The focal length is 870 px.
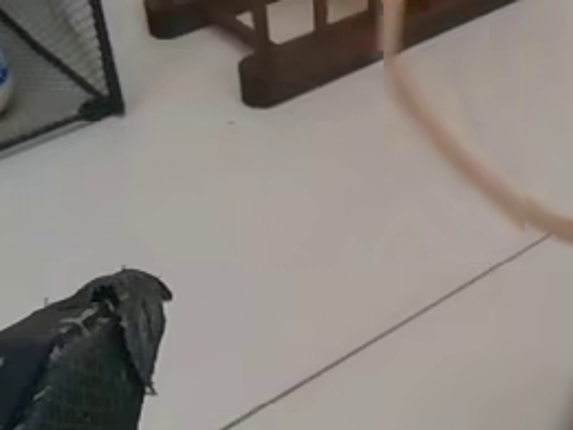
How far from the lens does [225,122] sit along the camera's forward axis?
46.2 centimetres

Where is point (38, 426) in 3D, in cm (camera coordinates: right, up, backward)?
(-1.9, -1.7, -7.2)

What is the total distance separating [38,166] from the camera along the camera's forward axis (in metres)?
0.45

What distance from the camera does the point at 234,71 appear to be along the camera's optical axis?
0.50 meters

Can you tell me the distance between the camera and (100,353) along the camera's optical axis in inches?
3.44

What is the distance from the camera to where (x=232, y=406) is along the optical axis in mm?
313

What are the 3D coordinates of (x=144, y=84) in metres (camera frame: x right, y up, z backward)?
(-0.077, 0.072, -0.500)

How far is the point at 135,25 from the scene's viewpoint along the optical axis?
553 millimetres

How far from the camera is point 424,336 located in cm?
32.9

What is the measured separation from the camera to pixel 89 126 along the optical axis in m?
0.47

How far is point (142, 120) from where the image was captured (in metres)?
0.47
